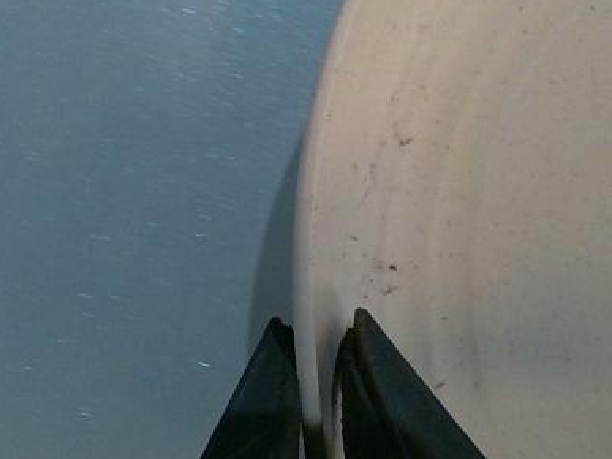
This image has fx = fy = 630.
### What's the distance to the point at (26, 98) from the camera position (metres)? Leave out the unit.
0.124

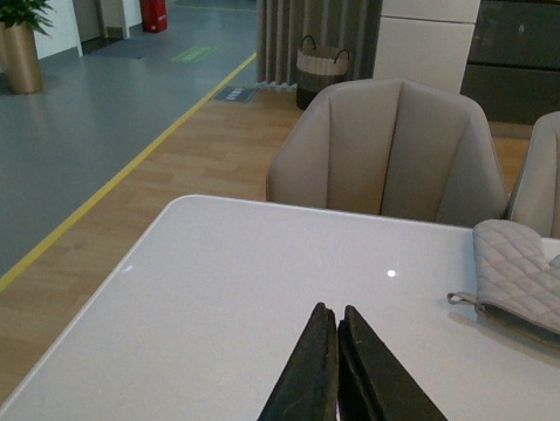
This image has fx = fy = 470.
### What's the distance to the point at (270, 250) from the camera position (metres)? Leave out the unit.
0.733

